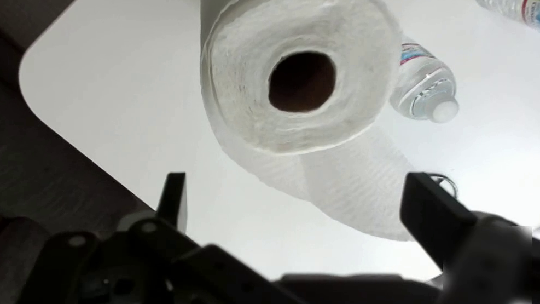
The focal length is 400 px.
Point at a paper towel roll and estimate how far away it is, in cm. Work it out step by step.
Position in the image: (302, 33)
Edges: (202, 90), (390, 90)
Size in pixels = 390 - 202 = 188 px
True size ~ 12.3 cm
Depth = focal length * true size / size in pixels = 400 * 12.3 / 188 = 26.2 cm
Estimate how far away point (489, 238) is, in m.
0.108
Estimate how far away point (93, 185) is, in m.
1.197
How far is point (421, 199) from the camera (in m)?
0.145
